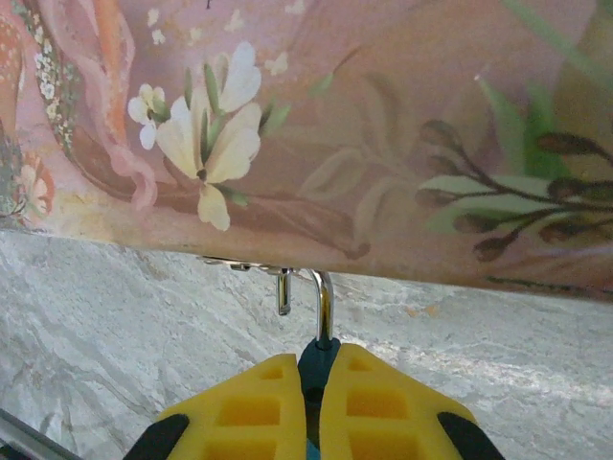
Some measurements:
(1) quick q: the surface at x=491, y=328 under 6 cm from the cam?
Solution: no
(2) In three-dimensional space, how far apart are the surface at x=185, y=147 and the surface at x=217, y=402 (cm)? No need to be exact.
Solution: 5 cm
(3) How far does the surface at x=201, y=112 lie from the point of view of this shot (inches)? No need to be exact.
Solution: 3 in
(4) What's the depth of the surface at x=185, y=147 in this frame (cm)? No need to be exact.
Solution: 7 cm
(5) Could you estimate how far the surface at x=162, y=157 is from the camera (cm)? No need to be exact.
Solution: 8 cm
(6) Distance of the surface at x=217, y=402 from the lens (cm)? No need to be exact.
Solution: 7 cm
